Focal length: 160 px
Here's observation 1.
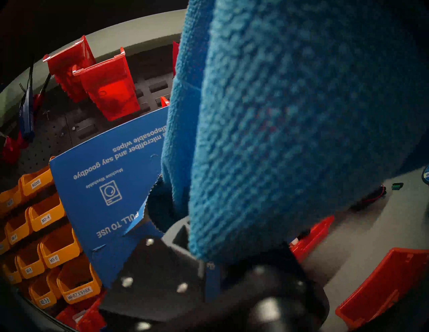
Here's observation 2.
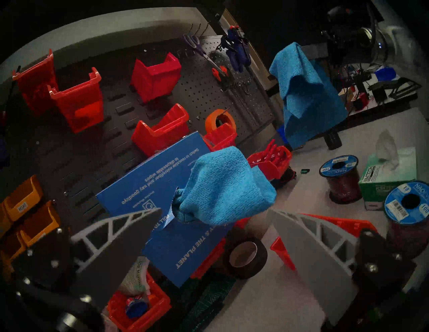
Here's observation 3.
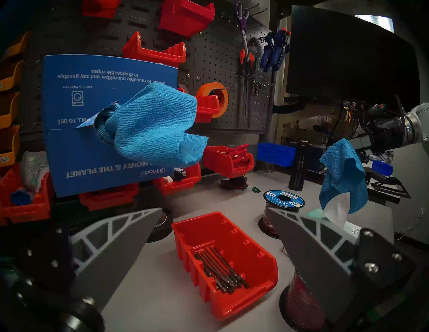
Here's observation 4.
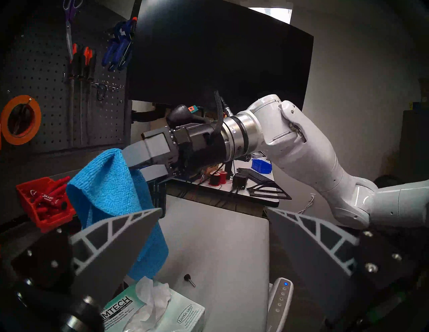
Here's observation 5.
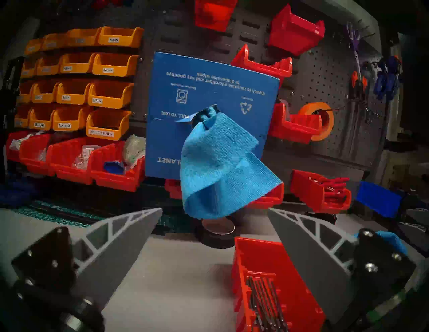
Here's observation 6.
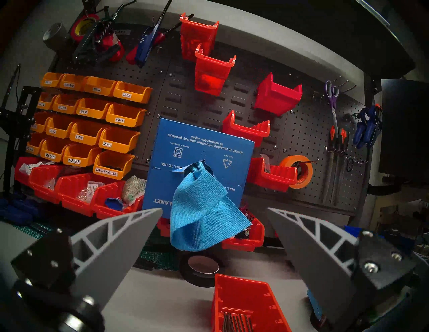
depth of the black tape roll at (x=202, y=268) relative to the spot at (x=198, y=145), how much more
Approximately 0.08 m.
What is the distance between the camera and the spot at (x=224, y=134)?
Approximately 0.30 m.
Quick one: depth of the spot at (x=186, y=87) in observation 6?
Approximately 0.54 m.
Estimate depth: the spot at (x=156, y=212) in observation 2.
Approximately 0.10 m.
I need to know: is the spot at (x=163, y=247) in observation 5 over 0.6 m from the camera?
No.
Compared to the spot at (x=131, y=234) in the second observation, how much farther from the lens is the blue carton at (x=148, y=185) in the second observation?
Approximately 0.15 m.
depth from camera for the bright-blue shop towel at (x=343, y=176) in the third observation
Approximately 0.31 m.
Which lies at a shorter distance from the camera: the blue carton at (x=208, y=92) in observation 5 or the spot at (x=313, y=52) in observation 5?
The blue carton at (x=208, y=92) in observation 5.
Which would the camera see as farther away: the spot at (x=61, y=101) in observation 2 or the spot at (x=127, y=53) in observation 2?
The spot at (x=127, y=53) in observation 2.
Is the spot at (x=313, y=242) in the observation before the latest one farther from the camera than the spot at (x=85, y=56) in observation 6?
No.
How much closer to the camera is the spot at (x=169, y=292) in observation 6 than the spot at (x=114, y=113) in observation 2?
0.14 m.
